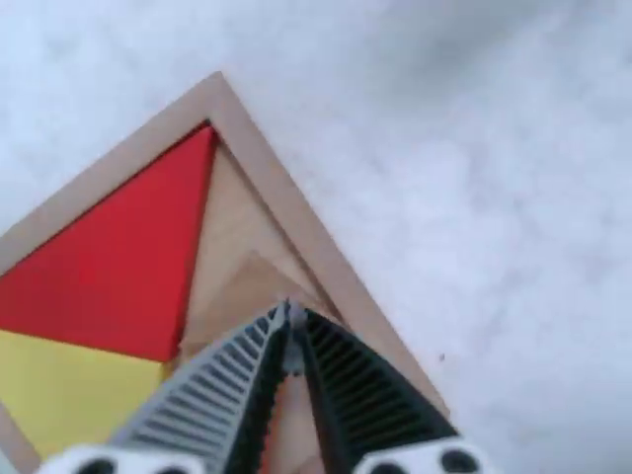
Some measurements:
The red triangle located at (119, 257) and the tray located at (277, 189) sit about 50mm from each other.
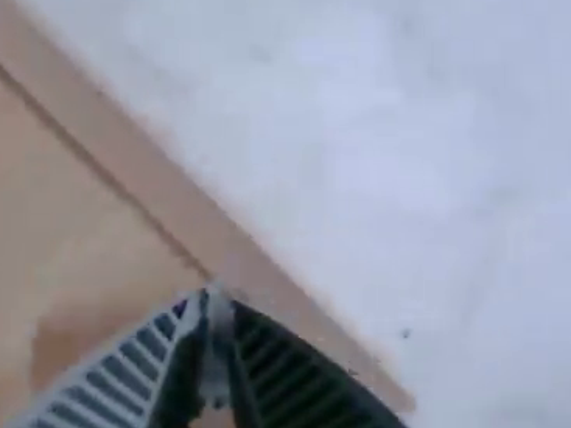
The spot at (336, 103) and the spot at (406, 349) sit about 48mm from each other.
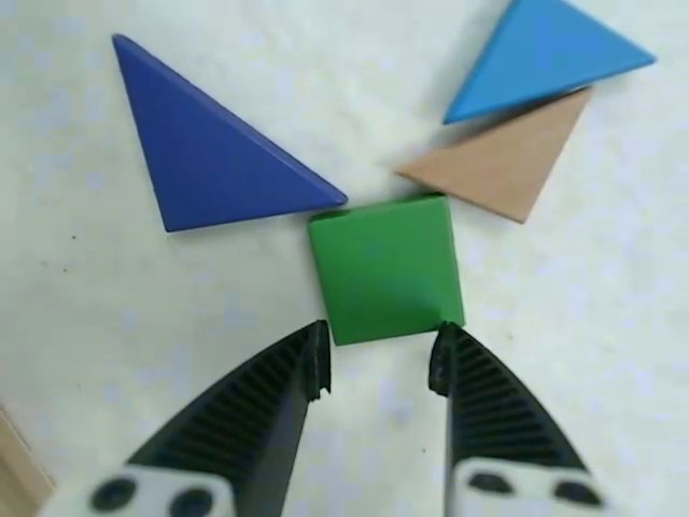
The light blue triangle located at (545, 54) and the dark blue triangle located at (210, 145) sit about 78mm from each other.
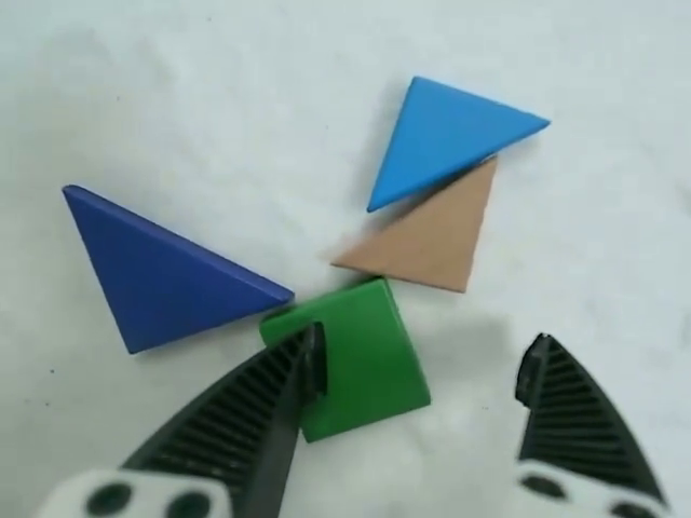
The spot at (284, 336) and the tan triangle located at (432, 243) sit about 42mm from each other.
